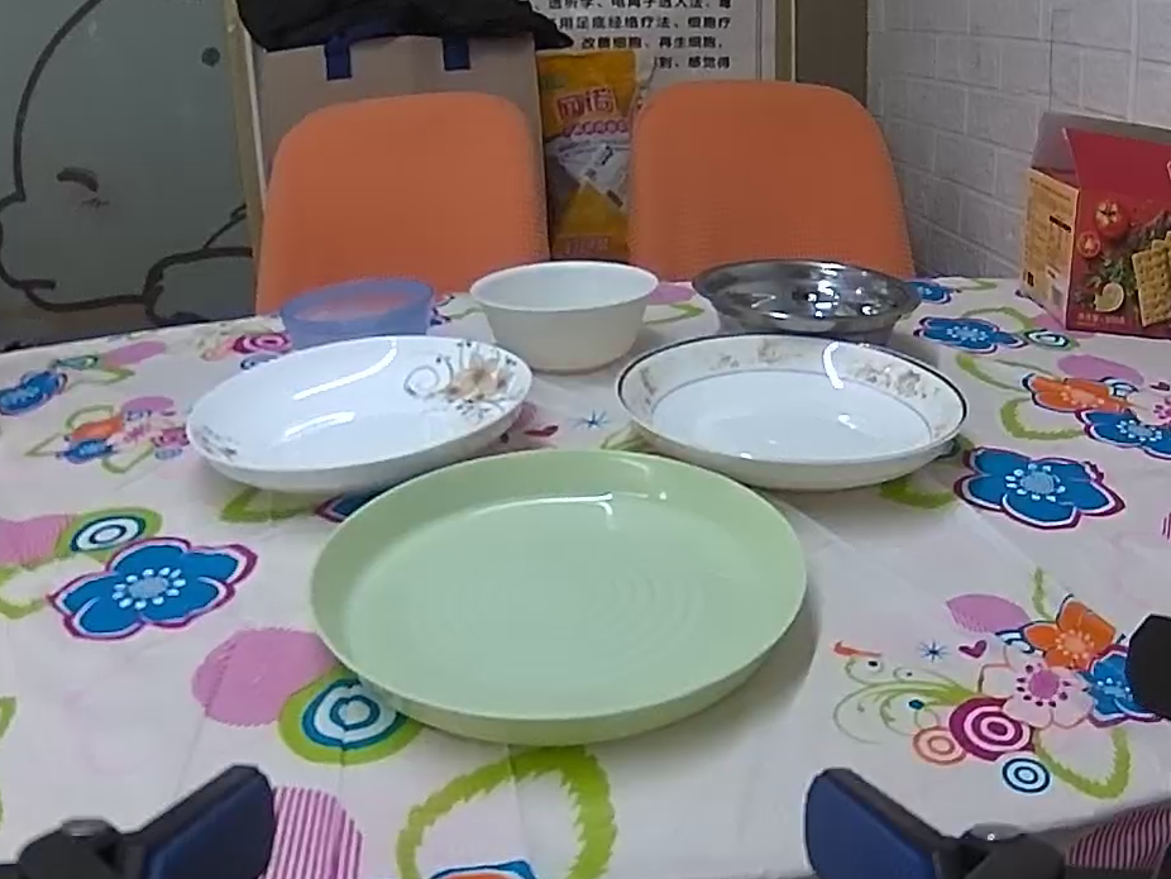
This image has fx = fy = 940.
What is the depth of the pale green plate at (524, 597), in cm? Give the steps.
Physical span ≈ 17.6 cm
Edges: (311, 597), (803, 597)
Span in the image = 803 − 311 = 492 px
Distance = focal length × physical span / span in the image = 940 × 17.6 / 492 = 33.6 cm
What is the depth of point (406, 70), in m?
1.257
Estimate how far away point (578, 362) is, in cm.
55.1
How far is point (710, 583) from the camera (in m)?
0.359
